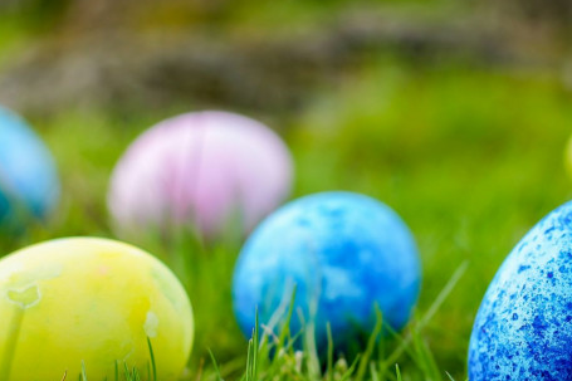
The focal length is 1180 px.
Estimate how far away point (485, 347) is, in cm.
22.4
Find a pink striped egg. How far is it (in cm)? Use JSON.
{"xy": [201, 176], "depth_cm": 35.1}
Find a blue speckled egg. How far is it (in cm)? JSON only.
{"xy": [570, 338], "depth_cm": 21.8}
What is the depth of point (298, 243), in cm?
26.8
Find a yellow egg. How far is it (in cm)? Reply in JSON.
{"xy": [58, 326], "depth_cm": 22.7}
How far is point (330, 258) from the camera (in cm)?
26.6
